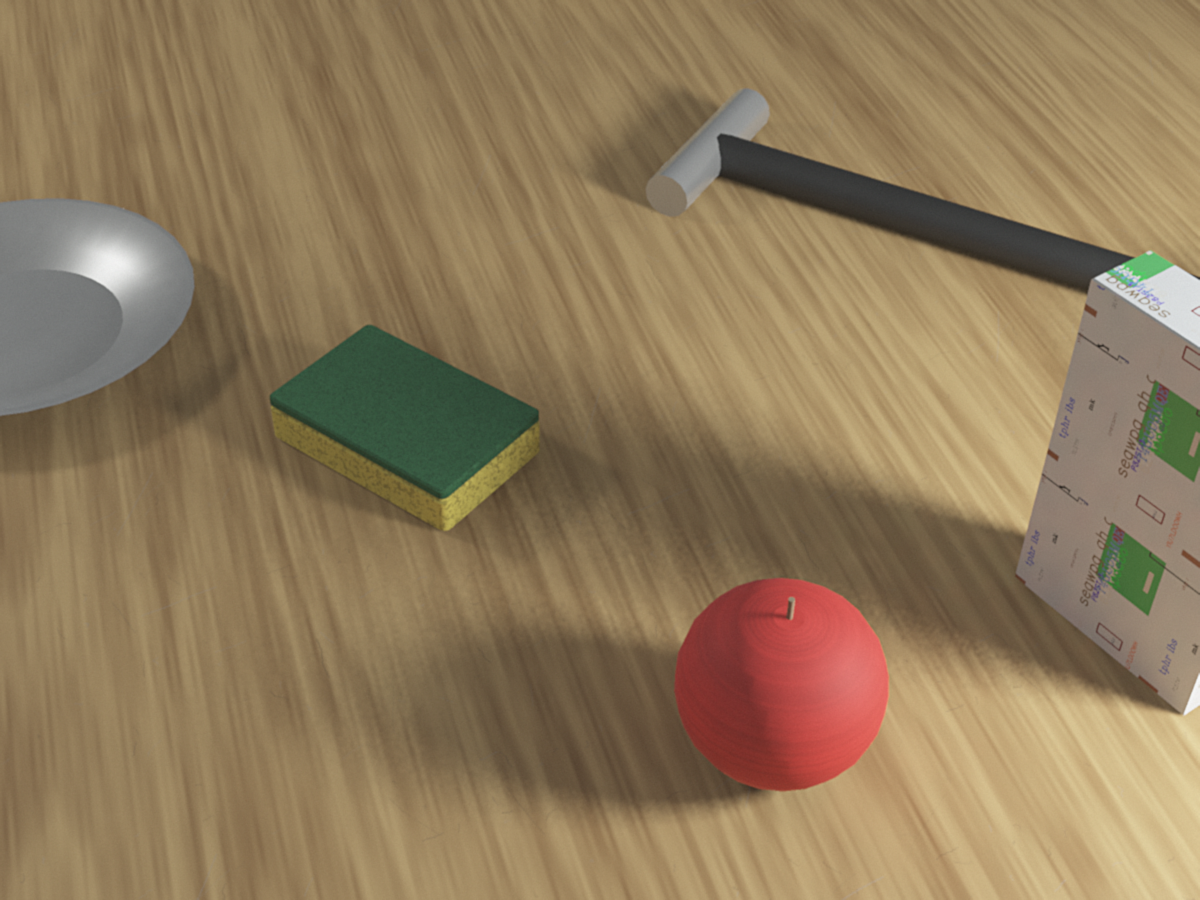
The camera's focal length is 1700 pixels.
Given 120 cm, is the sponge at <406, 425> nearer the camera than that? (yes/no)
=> yes
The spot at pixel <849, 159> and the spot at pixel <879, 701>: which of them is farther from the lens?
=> the spot at pixel <849, 159>
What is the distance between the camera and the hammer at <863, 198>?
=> roughly 95.9 cm
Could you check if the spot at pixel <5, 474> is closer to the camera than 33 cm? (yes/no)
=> no
